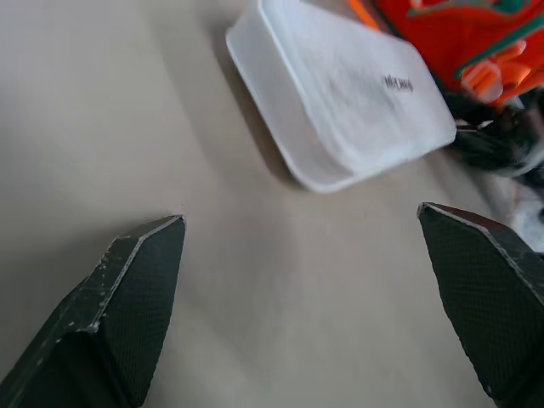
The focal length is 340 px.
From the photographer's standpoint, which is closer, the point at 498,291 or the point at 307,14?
the point at 498,291

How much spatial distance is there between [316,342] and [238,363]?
0.036 meters

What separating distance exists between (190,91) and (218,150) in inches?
1.02

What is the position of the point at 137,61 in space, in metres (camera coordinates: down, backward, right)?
(-0.050, -0.117, -0.047)

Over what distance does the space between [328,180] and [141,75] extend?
0.078 m

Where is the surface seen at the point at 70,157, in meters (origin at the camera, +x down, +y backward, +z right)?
(-0.013, -0.092, -0.055)

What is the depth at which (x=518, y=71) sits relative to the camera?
0.262m

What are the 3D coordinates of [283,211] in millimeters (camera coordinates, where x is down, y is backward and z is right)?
(3, -140, 5)

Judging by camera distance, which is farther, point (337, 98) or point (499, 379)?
point (337, 98)

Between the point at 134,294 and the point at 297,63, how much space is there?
3.97 inches

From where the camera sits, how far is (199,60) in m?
0.138

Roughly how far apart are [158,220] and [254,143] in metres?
0.067

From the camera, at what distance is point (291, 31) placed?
0.131 meters

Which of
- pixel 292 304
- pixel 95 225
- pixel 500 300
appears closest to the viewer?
pixel 500 300

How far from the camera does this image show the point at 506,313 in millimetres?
62

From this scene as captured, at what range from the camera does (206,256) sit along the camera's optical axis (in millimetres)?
107

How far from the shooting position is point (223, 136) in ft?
0.437

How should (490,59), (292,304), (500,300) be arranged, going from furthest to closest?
1. (490,59)
2. (292,304)
3. (500,300)

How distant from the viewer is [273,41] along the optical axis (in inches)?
4.87

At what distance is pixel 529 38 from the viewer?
0.825 ft

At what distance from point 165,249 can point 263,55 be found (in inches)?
3.33

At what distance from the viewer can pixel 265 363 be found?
0.109 metres

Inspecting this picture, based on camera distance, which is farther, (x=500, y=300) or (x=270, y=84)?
(x=270, y=84)
